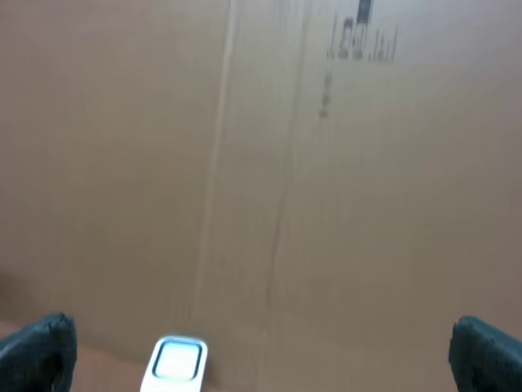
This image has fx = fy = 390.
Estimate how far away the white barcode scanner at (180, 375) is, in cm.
63.6
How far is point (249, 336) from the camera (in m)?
0.712
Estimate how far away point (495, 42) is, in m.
0.592
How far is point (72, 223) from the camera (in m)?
0.830
